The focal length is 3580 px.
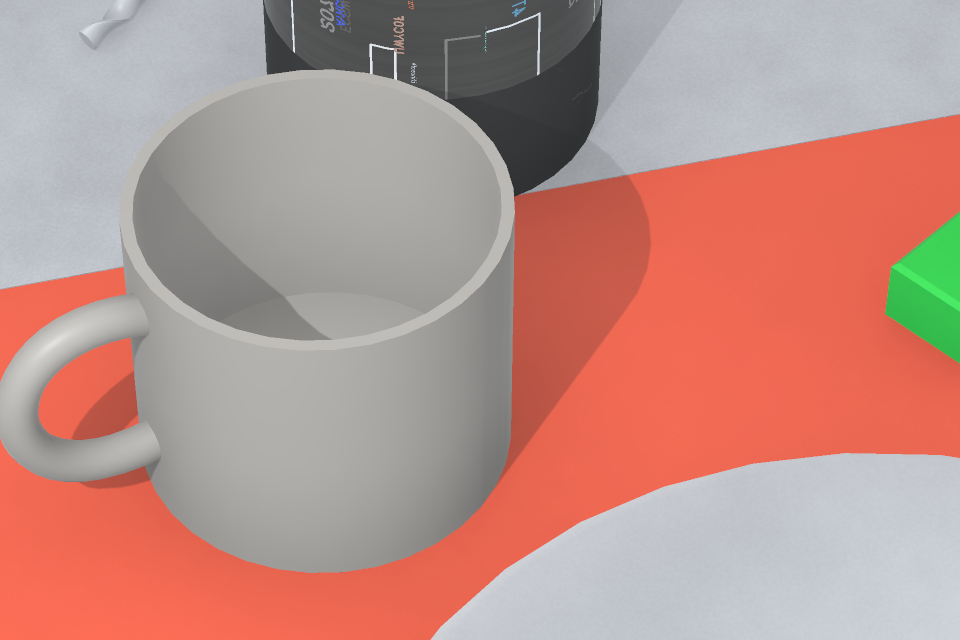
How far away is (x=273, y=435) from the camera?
808mm

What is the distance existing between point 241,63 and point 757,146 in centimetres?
14.1

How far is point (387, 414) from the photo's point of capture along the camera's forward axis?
2.644 feet

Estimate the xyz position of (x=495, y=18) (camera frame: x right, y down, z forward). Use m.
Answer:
(0.004, -0.074, 0.878)

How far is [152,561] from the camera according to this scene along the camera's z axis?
84.5 centimetres

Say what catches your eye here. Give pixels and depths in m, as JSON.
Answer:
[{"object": "mug", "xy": [302, 258], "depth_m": 0.889}]

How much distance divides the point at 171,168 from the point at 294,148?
0.115 feet

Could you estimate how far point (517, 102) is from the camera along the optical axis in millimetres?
903

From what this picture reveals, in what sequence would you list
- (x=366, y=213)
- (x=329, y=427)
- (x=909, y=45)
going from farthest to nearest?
(x=909, y=45) > (x=366, y=213) > (x=329, y=427)

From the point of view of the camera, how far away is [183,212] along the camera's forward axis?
0.854m

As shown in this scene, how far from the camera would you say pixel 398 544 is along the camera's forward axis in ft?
2.759

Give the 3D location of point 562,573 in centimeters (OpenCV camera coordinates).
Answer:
(1.9, 5.8, 81.9)

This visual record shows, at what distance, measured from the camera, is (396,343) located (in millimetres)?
790

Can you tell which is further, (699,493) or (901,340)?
(901,340)

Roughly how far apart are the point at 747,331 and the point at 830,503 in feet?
0.243

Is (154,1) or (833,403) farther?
(154,1)

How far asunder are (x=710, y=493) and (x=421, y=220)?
101 millimetres

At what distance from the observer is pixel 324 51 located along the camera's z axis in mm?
895
